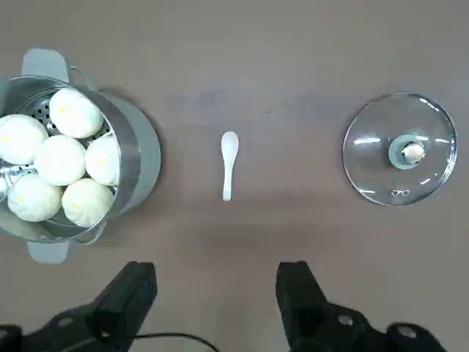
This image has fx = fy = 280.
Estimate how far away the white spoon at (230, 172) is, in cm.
58.9
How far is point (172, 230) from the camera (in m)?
0.625
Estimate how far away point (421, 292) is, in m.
0.633
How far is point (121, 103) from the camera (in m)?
0.496
